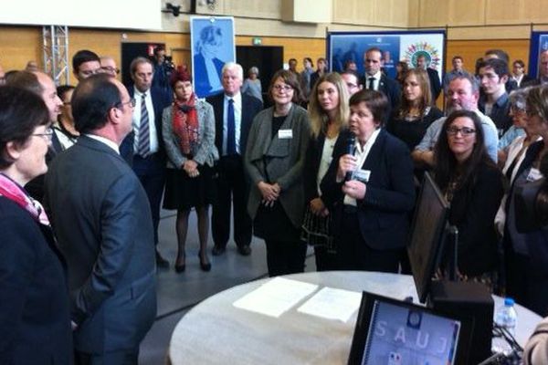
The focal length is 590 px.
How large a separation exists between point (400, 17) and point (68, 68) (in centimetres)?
1011

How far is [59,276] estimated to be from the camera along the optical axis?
5.39 ft

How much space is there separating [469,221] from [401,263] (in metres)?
1.09

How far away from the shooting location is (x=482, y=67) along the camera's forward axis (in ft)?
14.7

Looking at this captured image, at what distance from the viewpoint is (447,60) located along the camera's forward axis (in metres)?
15.6

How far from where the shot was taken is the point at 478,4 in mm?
15375

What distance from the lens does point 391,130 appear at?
405 centimetres

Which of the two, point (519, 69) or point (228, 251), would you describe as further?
point (519, 69)

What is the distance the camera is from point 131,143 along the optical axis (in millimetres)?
4148

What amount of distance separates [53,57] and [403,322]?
8.80 m

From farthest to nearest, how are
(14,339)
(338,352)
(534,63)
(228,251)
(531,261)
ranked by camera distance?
(534,63) > (228,251) > (531,261) > (338,352) > (14,339)

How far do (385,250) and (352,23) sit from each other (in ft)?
42.3

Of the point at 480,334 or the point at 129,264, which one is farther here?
the point at 129,264

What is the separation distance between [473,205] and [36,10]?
7.84 m

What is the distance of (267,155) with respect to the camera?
385 cm

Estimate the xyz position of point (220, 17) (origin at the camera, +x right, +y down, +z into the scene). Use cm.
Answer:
(-104, -319, 1150)

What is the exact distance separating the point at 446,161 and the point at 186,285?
2147 millimetres

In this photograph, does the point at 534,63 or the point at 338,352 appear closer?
the point at 338,352

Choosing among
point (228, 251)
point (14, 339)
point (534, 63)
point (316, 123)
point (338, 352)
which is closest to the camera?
point (14, 339)

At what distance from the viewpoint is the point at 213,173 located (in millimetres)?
4684

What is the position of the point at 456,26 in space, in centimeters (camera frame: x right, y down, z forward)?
(485, -417, 1578)

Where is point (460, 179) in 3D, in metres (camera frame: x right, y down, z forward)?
(0.92, -0.02, 2.92)

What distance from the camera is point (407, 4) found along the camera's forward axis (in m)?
16.6
